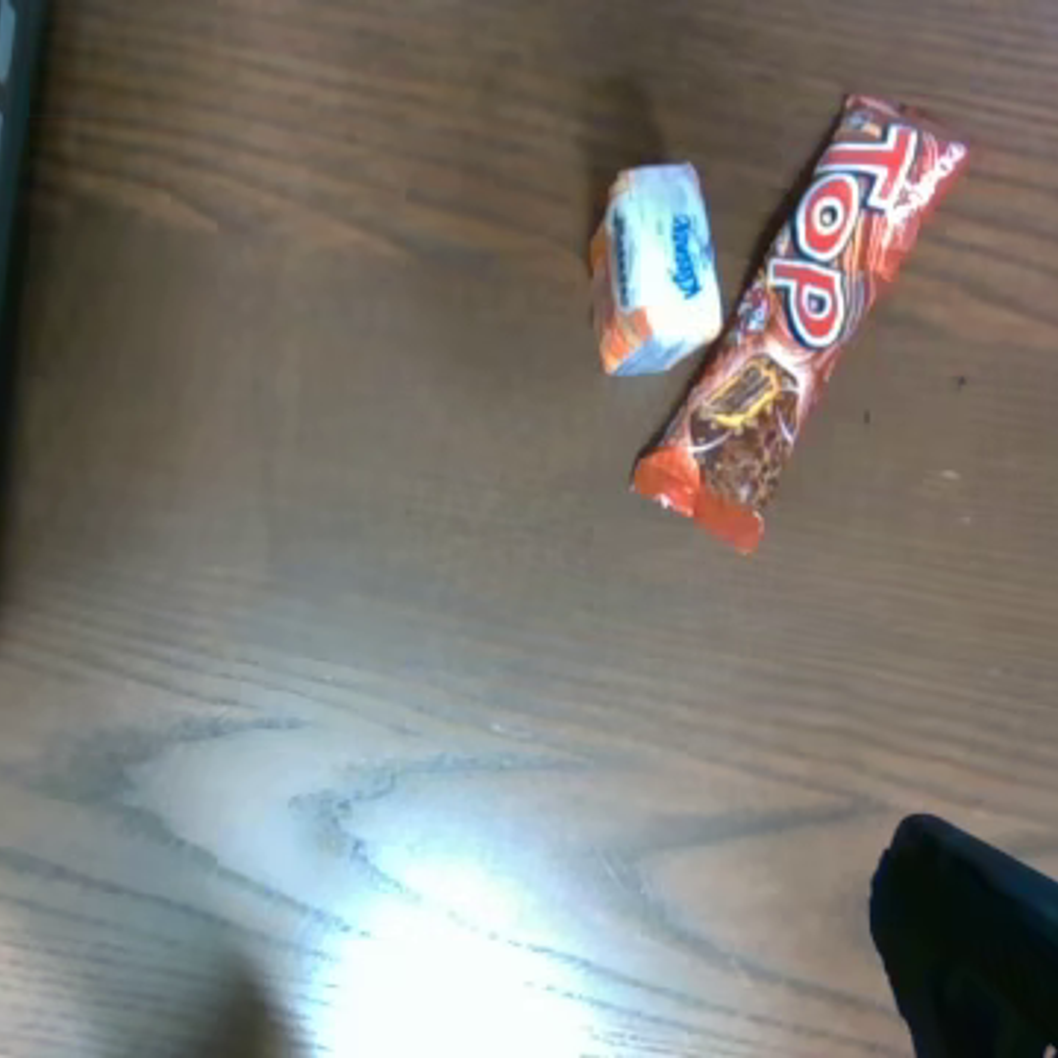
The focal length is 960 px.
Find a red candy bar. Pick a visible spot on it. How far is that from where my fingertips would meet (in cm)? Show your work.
Where the fingertips would meet: at (404, 869), depth ≈ 9.5 cm
Red candy bar: at (891, 160), depth ≈ 33.9 cm
Ahead = object depth − fingertip depth = 33.9 − 9.5 = 24.4 cm
Right of the fingertips ≈ 17.2 cm
Down from the fingertips ≈ -16.7 cm
Total distance = √(ahead² + right² + down²) = √(24.4² + 17.2² + (-16.7)²) = 34.2 cm
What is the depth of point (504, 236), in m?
0.36
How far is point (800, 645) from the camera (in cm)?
35.8
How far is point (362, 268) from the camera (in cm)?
36.6
